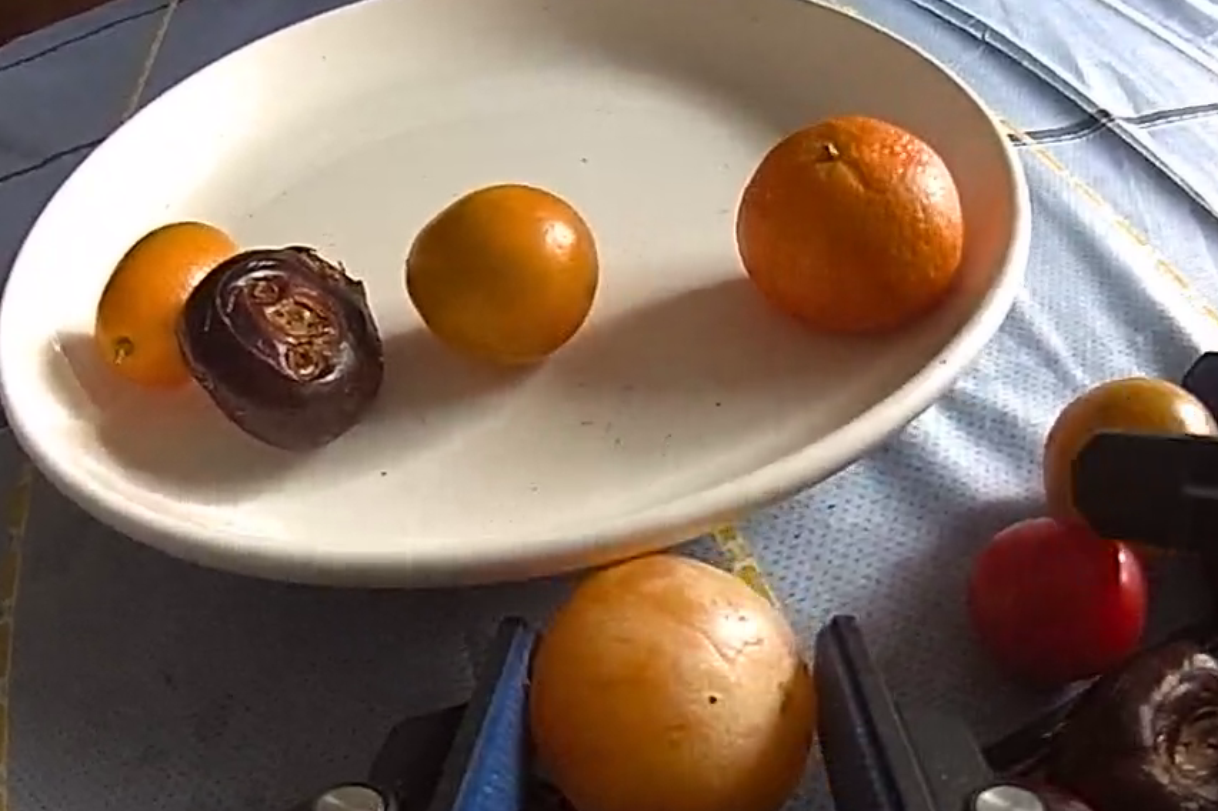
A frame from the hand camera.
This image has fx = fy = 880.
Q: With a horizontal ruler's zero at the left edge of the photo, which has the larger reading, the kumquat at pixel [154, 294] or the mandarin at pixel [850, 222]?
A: The mandarin.
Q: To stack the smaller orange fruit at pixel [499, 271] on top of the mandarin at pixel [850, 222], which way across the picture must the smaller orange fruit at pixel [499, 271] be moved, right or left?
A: Right.
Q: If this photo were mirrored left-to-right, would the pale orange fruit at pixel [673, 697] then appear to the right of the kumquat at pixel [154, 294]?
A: No.
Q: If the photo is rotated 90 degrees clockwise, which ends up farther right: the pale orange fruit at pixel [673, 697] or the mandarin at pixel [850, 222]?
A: The mandarin.
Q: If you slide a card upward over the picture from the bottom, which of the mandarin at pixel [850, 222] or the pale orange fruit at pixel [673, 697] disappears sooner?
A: The pale orange fruit.
